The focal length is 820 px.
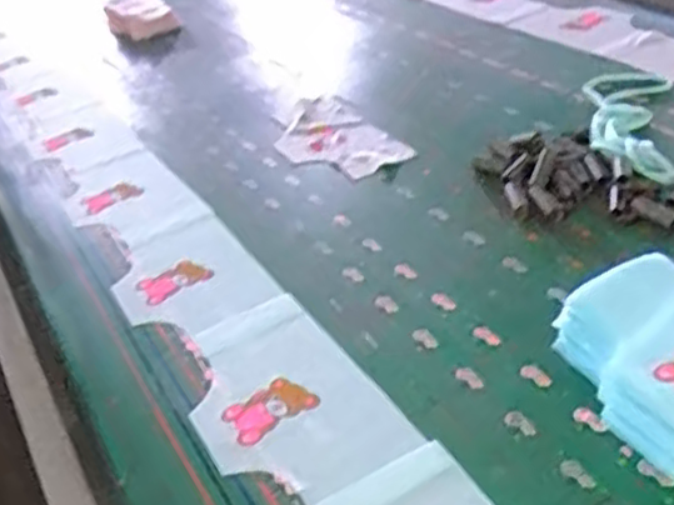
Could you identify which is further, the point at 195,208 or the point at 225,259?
the point at 195,208

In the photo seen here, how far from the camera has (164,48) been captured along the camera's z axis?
194.5cm

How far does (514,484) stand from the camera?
0.693 metres

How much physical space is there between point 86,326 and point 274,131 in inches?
22.39

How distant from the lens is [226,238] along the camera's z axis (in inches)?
43.75

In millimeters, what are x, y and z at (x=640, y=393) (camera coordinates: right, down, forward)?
(252, 117, 667)

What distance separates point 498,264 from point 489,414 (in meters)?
0.245

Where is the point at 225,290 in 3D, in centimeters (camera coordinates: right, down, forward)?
(-13.7, 4.7, 101.4)

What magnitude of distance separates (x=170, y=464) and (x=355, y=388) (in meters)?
0.192

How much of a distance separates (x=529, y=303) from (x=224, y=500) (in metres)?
0.384

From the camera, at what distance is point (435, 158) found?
1.221 metres

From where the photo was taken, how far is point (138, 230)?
3.871ft

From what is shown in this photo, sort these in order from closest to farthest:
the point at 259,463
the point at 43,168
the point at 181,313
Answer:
the point at 259,463, the point at 181,313, the point at 43,168

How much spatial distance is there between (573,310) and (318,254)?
0.364 metres

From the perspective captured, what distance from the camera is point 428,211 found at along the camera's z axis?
1.074m

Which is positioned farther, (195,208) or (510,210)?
(195,208)

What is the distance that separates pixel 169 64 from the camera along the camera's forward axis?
195.8 centimetres

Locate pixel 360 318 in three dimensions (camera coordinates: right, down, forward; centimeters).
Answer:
(2.7, 7.3, 91.2)

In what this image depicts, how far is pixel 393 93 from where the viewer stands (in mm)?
1496

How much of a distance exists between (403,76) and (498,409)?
923 millimetres

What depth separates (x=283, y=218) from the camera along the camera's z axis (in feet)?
3.721

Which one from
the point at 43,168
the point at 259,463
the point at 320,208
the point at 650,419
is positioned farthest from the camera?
the point at 43,168

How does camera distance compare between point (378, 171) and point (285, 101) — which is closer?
point (378, 171)
